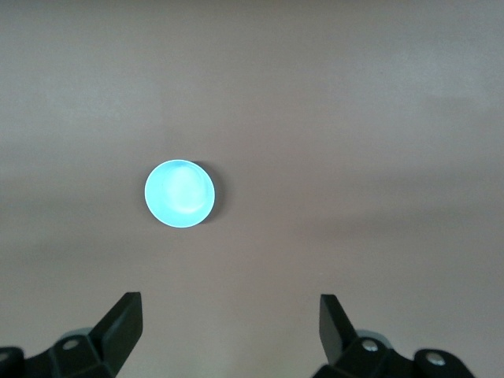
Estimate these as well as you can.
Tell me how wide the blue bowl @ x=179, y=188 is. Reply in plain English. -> Around 121 millimeters, I'd say.
